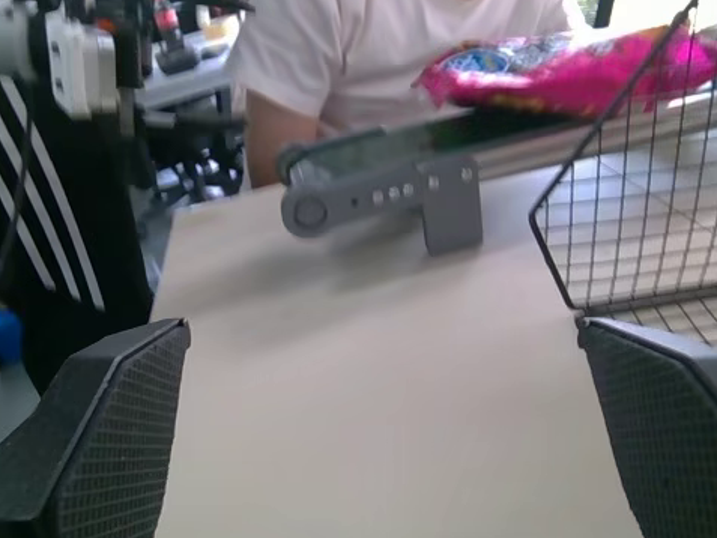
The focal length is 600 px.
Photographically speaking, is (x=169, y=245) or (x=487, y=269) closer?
(x=487, y=269)

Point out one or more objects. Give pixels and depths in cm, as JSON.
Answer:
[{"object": "bag", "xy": [577, 63], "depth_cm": 42.6}]

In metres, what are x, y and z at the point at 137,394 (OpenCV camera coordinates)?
(-0.029, 0.016, 0.075)

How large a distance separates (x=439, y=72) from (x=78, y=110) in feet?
0.860

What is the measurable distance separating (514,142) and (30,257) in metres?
0.680

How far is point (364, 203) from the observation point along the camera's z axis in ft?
1.370

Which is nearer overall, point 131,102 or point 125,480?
point 125,480

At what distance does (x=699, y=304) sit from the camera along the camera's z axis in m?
0.328

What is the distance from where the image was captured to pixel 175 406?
90 millimetres

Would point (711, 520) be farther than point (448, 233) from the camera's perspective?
No

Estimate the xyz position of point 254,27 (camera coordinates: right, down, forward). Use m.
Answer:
(-0.131, -0.305, 0.759)

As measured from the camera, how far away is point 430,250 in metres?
0.430

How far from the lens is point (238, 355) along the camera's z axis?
37.1 cm

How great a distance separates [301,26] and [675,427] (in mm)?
758

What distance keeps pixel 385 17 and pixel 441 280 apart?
50.4cm

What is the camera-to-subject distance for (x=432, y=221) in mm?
430

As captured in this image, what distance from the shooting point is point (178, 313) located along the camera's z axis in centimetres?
43.1

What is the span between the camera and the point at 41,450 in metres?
0.059
